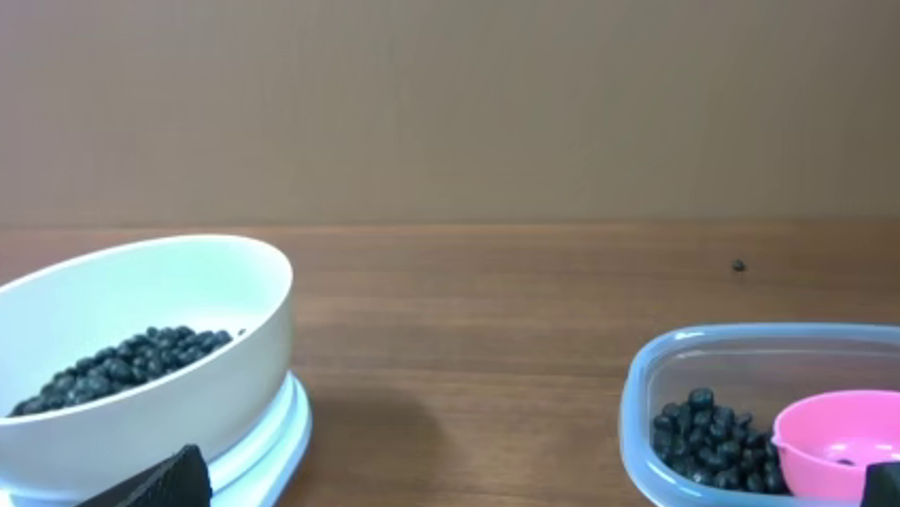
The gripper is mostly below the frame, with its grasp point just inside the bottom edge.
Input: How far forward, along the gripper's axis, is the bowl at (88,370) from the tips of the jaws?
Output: 9.0 in
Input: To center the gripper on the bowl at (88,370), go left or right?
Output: left
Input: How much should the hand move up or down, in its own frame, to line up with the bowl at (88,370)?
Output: down: 5.6 in
